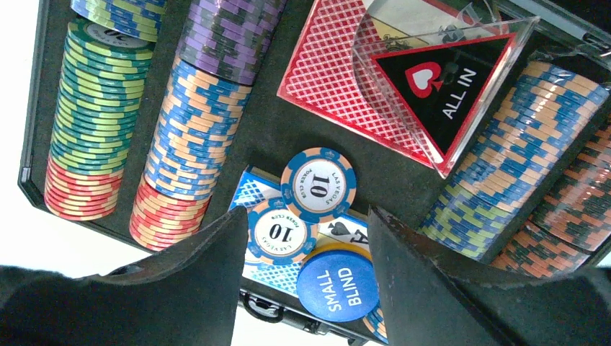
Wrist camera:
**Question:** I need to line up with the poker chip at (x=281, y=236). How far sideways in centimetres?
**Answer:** 1.4 left

